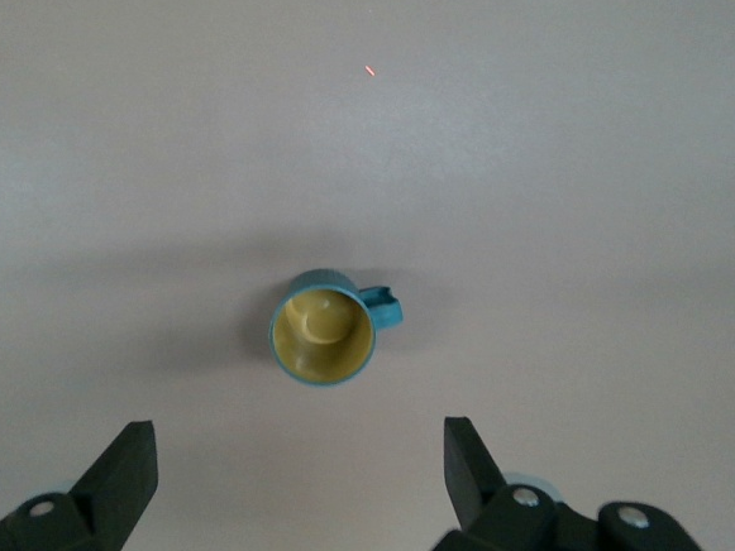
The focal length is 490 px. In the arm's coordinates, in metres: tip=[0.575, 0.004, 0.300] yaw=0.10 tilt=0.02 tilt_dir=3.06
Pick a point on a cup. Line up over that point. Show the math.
Cup: pixel (325, 322)
Spot straight below the gripper: (326, 276)
Error right in the image ~ -0.002 m
Error up in the image ~ -0.045 m
Image right, in the arm's axes = (cos(yaw), sin(yaw)) = (cos(0.10), sin(0.10)) = (0.995, 0.100)
Image up, in the arm's axes = (-sin(yaw), cos(yaw)) = (-0.100, 0.995)
Move = error right * image right + error up * image up = -0.002 * (0.995, 0.100) + (-0.045) * (-0.100, 0.995) = (0.003, -0.045) m
Target = tip + move = (0.575, 0.004) + (0.003, -0.045) = (0.578, -0.041) m
Distance to move = sqrt(0.003**2 + (-0.045)**2) = 0.045 m
Lined up before moving (within 0.02 m)? 0.045 >= 0.02, so no
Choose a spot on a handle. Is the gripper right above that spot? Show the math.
Handle: pixel (385, 310)
Spot straight below the gripper: (326, 276)
Error right in the image ~ 0.049 m
Error up in the image ~ -0.014 m
Image right, in the arm's axes = (cos(yaw), sin(yaw)) = (cos(0.10), sin(0.10)) = (0.995, 0.100)
Image up, in the arm's axes = (-sin(yaw), cos(yaw)) = (-0.100, 0.995)
Move = error right * image right + error up * image up = 0.049 * (0.995, 0.100) + (-0.014) * (-0.100, 0.995) = (0.050, -0.009) m
Target = tip + move = (0.575, 0.004) + (0.050, -0.009) = (0.625, -0.005) m
Distance to move = sqrt(0.050**2 + (-0.009)**2) = 0.051 m
Lined up (within 0.02 m)? 0.051 >= 0.02, so no
